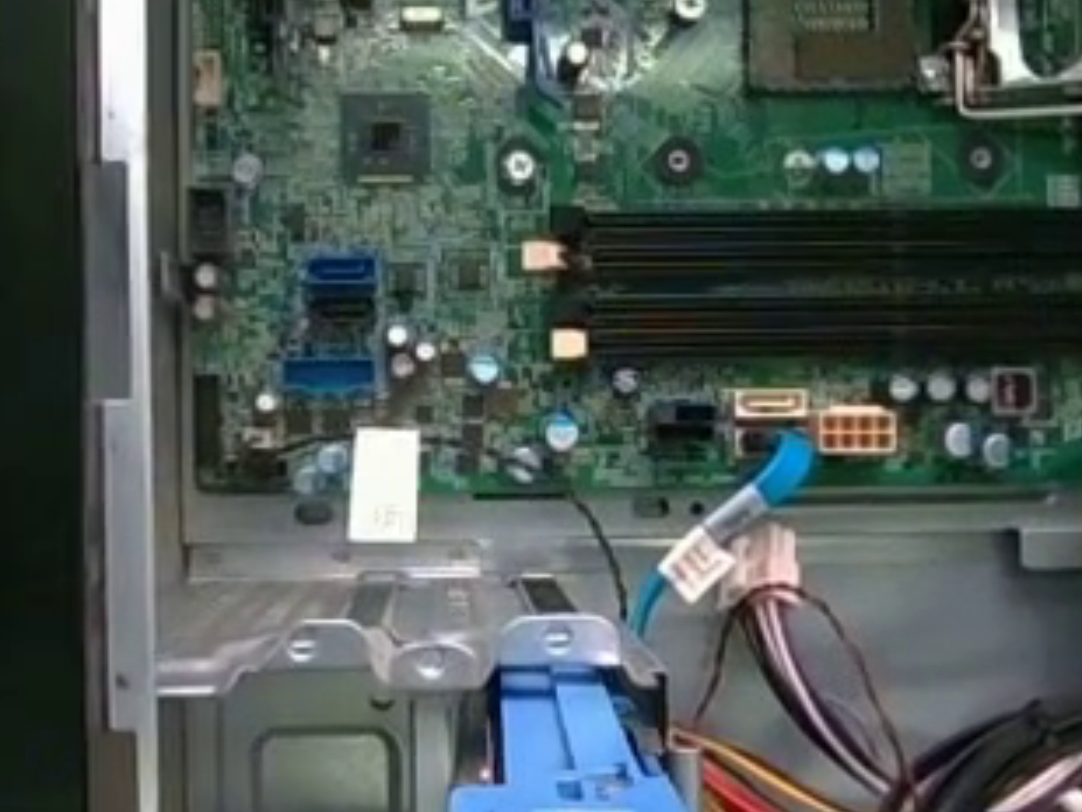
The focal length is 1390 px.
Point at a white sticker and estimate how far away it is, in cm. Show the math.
Pixel: (383, 470)
Edges: (383, 428), (383, 540)
Size in the image = 540 - 428 = 112 px
Real size ≈ 2.4 cm
Depth = focal length × real size / size in the image = 1390 × 2.4 / 112 = 29.8 cm
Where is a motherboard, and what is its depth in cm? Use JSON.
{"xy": [586, 166], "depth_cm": 34.1}
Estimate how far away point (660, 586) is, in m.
0.293
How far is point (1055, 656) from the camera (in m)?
0.355
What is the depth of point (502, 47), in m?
0.341
